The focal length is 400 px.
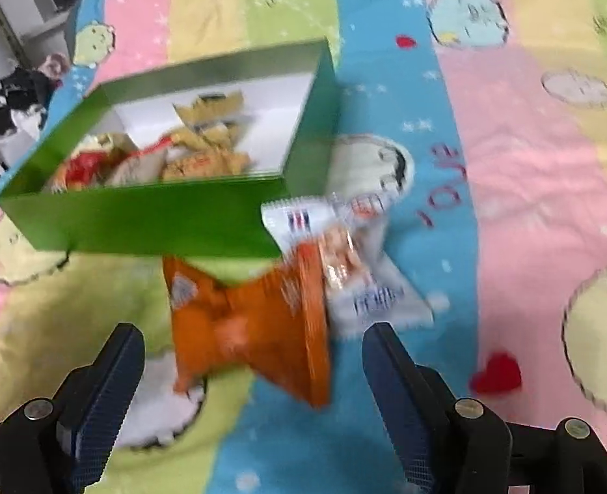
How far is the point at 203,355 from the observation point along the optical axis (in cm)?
17.0

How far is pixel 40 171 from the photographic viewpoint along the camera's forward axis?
1.052 ft

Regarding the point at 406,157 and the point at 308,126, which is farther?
the point at 406,157

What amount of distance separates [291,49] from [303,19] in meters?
0.17

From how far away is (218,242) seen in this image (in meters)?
0.25

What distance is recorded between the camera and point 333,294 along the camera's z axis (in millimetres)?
192

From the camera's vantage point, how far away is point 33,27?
3.129 feet

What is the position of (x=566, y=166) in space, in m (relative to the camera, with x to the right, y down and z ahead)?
(0.204, -0.057, 0.255)

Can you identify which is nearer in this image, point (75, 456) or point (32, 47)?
point (75, 456)

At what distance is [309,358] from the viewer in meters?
0.18

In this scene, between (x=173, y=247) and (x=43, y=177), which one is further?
(x=43, y=177)

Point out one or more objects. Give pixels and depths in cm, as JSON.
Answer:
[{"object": "white packet", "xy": [363, 274], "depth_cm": 18.9}, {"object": "orange packet", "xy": [251, 326], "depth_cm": 16.8}]

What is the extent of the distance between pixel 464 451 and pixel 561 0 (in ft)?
1.81

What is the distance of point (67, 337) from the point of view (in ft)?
0.81

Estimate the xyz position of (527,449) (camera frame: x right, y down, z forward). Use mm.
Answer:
(50, 44, 70)

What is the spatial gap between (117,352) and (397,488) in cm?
13.3

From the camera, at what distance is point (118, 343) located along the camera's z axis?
9.6cm

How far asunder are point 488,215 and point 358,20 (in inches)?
13.57
